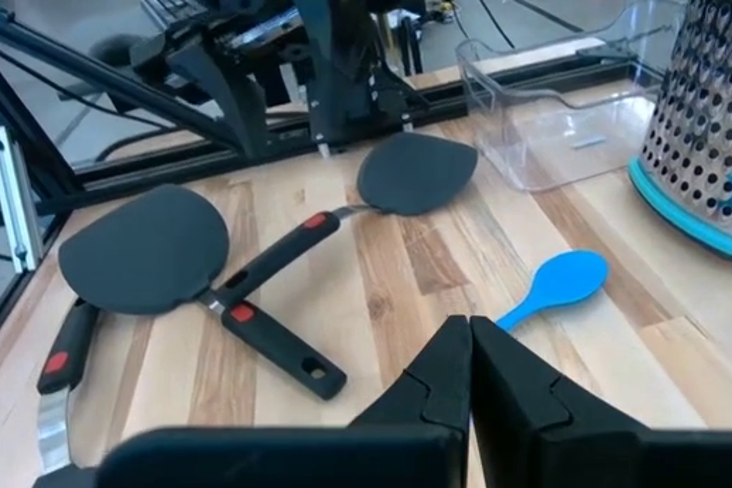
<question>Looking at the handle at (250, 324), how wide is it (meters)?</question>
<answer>0.024 m</answer>
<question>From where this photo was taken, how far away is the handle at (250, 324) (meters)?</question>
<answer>0.335 m</answer>
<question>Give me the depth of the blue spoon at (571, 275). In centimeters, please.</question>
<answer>34.3 cm</answer>
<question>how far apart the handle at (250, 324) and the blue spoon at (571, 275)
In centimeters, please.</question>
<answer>24.0 cm</answer>
